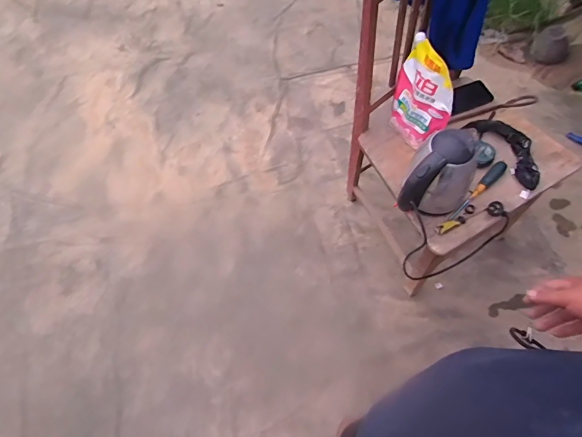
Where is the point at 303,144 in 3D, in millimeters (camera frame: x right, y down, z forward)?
(51, -308, 1709)

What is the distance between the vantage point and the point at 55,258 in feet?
4.993

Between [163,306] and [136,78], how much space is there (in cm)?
108.0

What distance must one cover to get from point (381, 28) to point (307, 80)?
42.4 centimetres

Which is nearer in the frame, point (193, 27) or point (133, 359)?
point (133, 359)

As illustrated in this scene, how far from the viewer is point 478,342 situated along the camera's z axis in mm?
1316

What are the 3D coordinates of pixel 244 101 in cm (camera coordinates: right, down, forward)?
(-20.3, -51.6, 179.6)

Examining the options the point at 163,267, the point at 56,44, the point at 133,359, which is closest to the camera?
the point at 133,359

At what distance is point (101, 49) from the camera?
194.4 cm

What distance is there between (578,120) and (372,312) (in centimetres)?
109.7

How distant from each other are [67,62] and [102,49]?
17.9cm

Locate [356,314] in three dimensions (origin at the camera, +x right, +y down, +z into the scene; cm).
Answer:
(21.3, 31.2, 134.1)

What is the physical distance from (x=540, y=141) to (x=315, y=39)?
1153 mm

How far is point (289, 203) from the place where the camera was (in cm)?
157.0

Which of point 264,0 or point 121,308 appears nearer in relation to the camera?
point 121,308

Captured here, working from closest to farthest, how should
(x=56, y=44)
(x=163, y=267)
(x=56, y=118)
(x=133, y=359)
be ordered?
(x=133, y=359) < (x=163, y=267) < (x=56, y=118) < (x=56, y=44)

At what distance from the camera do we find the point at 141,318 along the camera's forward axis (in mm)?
1410

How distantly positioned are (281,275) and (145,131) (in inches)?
33.57

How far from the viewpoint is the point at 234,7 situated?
201.7 cm

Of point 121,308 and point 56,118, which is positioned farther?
point 56,118

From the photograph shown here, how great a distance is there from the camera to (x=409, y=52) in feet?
3.333

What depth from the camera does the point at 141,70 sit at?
6.182ft

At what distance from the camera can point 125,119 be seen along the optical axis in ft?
5.726
